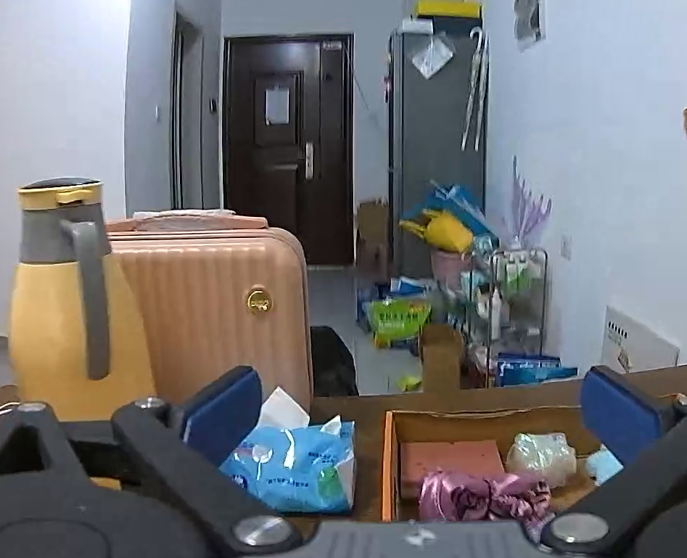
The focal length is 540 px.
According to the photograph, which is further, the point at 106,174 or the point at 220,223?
the point at 106,174

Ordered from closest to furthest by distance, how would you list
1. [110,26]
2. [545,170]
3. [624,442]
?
[624,442] < [545,170] < [110,26]

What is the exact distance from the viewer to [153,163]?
3133 mm

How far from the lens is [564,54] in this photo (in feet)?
6.030

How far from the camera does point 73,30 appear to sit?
2.455 m

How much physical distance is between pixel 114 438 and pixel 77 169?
9.646 feet

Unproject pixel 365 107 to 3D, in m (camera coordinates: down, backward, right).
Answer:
(-1.531, -4.702, 0.180)

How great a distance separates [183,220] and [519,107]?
87.77 inches

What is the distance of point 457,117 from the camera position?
3044 millimetres

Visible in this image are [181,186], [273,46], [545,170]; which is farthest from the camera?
[273,46]

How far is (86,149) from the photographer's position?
2.596m

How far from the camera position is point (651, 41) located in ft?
3.988

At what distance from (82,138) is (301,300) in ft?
8.264

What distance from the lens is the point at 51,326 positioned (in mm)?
405

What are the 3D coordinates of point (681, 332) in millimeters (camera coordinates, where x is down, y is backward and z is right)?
(154, -1202, 864)

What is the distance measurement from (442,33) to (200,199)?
2327 mm

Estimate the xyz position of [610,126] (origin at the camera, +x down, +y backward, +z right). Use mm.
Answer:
(-488, -1544, 852)

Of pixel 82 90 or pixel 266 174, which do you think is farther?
pixel 266 174

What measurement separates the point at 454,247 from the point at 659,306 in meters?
1.466

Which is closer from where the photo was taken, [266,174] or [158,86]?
[158,86]

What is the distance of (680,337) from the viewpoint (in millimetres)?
1203

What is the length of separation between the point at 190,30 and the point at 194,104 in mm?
592

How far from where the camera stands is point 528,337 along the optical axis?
2.239 metres
